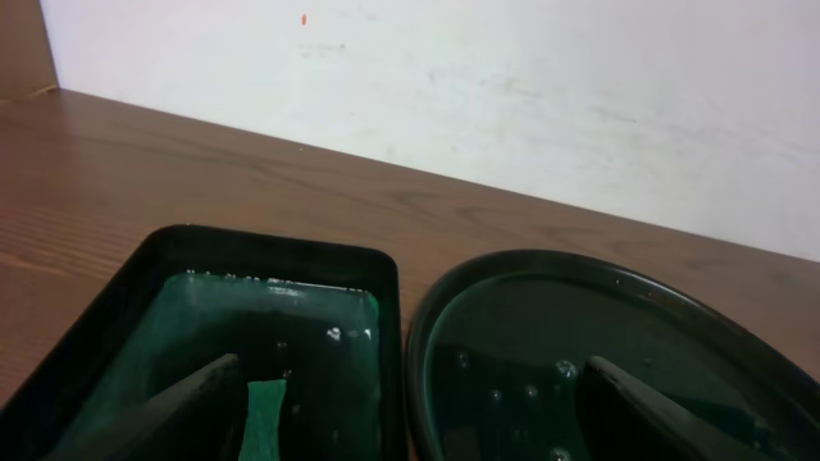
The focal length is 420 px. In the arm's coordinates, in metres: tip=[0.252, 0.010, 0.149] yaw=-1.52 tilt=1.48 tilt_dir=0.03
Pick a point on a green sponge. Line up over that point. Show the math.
Green sponge: at (267, 412)
Going straight down, the gripper lands: below the image
Gap right in the image ≈ -0.054 m
Gap up in the image ≈ 0.090 m
Image right, in the arm's axes = (cos(yaw), sin(yaw)) = (cos(-1.52), sin(-1.52)) = (0.051, -0.999)
Image up, in the arm's axes = (-sin(yaw), cos(yaw)) = (0.999, 0.051)
Move = gap right × image right + gap up × image up = -0.054 × (0.051, -0.999) + 0.090 × (0.999, 0.051) = (0.087, 0.059) m
Goal = tip + move = (0.252, 0.010) + (0.087, 0.059) = (0.339, 0.069) m
Length of the move = √(0.087² + 0.059²) = 0.105 m
Already lined up (within 0.02 m)? 0.105 ≥ 0.02, so no
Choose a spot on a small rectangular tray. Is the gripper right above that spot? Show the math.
Small rectangular tray: at (262, 251)
Going straight down, the gripper lands: below the image
Gap right in the image ≈ -0.095 m
Gap up in the image ≈ 0.215 m
Image right, in the arm's axes = (cos(yaw), sin(yaw)) = (cos(-1.52), sin(-1.52)) = (0.051, -0.999)
Image up, in the arm's axes = (-sin(yaw), cos(yaw)) = (0.999, 0.051)
Move = gap right × image right + gap up × image up = -0.095 × (0.051, -0.999) + 0.215 × (0.999, 0.051) = (0.210, 0.106) m
Goal = tip + move = (0.252, 0.010) + (0.210, 0.106) = (0.462, 0.116) m
Length of the move = √(0.210² + 0.106²) = 0.235 m
Lined up (within 0.02 m)? 0.235 ≥ 0.02, so no
